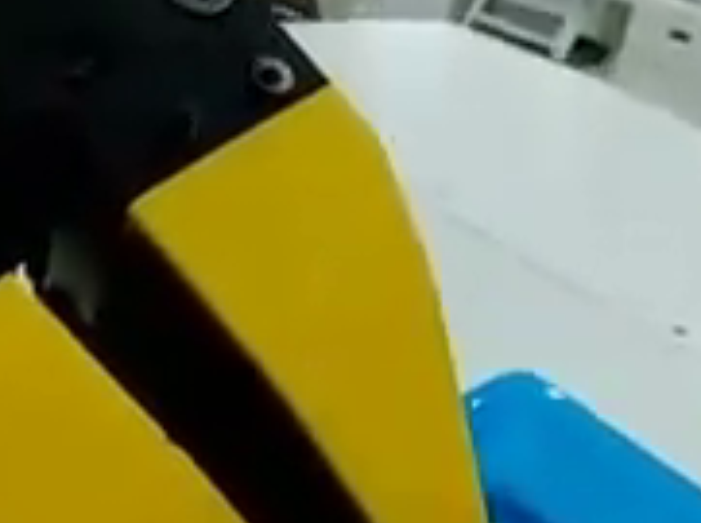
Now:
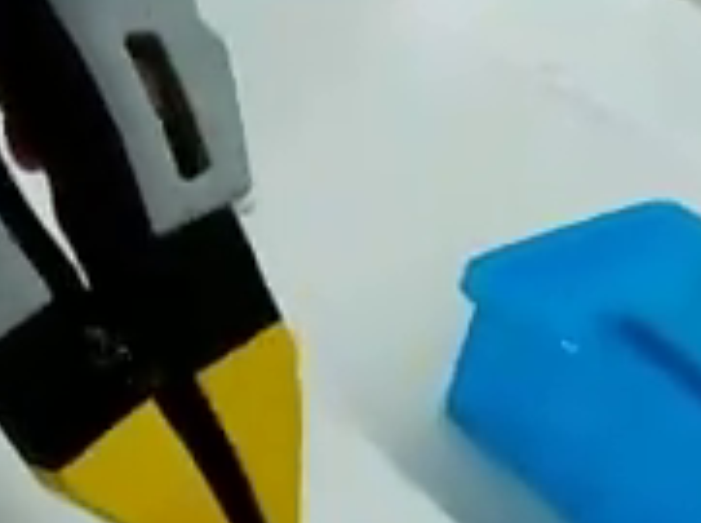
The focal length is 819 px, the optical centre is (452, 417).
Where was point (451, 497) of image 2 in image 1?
out of view
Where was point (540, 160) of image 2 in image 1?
hidden
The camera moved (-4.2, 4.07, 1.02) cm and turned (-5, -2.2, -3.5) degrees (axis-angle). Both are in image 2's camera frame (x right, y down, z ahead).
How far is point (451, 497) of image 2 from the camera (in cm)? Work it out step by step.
Same point in image 1: out of view, so can't triangulate
Estimated depth ≈ 23.4 cm
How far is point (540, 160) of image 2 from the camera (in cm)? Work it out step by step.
Same point in image 1: hidden, so can't triangulate
Estimated depth ≈ 42.1 cm
